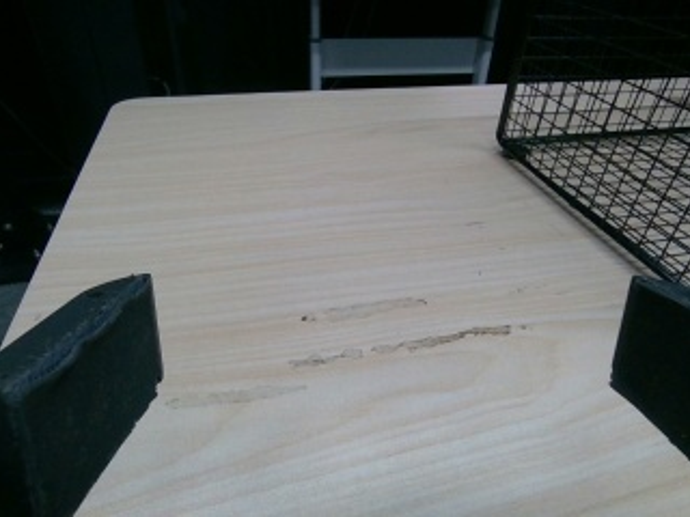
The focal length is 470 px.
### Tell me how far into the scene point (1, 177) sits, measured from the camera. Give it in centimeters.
About 115.7 cm

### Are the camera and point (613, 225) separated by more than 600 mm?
No

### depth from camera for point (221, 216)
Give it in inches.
About 11.1 in

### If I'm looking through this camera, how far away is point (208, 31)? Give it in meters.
About 1.822 m

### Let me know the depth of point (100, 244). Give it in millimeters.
About 257 mm

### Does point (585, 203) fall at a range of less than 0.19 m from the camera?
No

